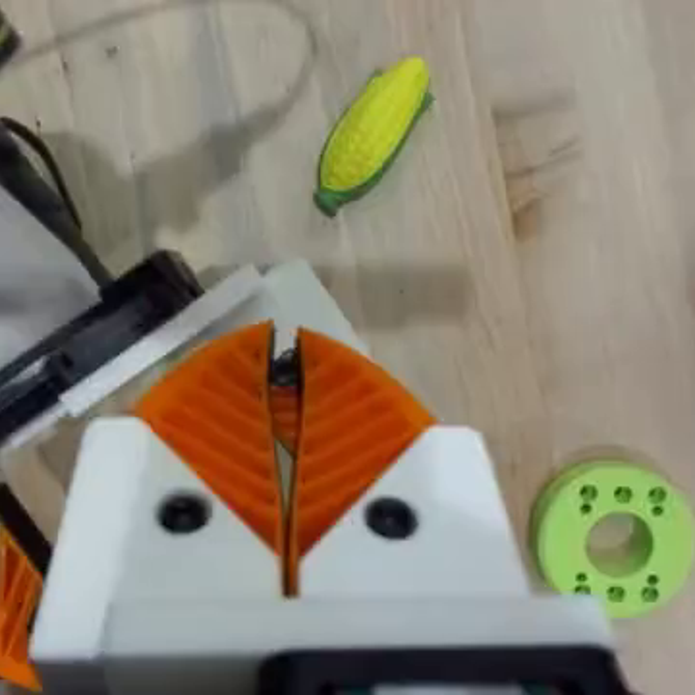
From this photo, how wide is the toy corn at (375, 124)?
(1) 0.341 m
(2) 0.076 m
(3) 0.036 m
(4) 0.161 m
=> (3)
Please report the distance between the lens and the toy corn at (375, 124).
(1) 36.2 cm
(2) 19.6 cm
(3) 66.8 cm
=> (1)
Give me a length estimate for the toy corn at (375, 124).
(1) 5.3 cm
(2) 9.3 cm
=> (2)
